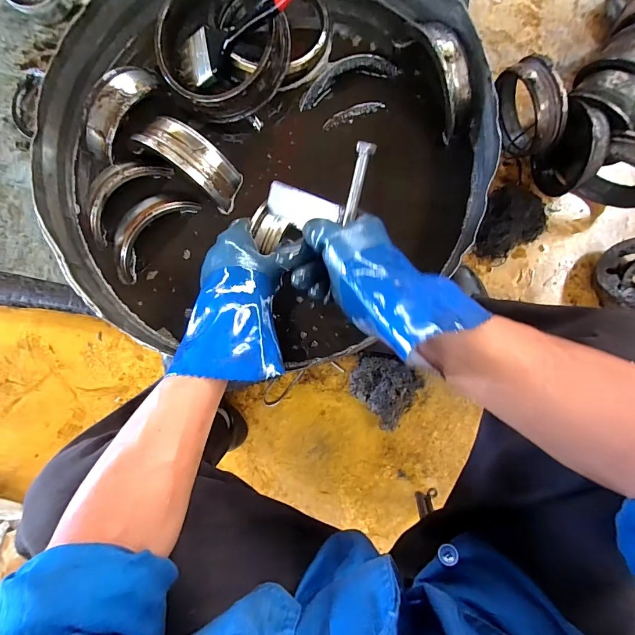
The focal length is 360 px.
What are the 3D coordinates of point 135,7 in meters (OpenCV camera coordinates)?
(-0.250, -0.425, 0.489)

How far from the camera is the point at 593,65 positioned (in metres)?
0.716

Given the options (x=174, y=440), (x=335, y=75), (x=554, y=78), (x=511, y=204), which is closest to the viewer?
(x=174, y=440)

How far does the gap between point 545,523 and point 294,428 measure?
1.858ft

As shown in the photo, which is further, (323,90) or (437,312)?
(323,90)

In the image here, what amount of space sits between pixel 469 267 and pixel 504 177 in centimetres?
22.3

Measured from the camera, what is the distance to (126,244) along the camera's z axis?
481 millimetres

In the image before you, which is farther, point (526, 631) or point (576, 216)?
point (576, 216)

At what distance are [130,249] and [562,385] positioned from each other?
1.675 feet

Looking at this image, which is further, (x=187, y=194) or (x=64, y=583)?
(x=187, y=194)

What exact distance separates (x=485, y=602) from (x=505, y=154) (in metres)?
0.848

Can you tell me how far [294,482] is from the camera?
2.754 ft

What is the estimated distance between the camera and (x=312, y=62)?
494mm

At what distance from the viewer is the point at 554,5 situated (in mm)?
843

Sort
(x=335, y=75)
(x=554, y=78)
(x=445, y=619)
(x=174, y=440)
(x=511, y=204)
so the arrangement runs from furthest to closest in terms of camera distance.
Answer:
1. (x=511, y=204)
2. (x=554, y=78)
3. (x=335, y=75)
4. (x=174, y=440)
5. (x=445, y=619)

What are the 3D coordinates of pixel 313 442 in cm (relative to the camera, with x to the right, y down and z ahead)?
(-0.9, 29.2, 83.1)

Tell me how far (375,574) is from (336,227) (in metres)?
0.280

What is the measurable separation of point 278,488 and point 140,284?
0.579 metres

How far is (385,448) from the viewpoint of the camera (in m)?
0.832

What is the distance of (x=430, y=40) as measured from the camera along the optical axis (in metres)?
0.428

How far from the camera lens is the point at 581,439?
255 mm

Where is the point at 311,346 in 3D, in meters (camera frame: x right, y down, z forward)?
(-0.008, 0.039, 0.490)

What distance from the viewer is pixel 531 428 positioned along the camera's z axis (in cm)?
28.3
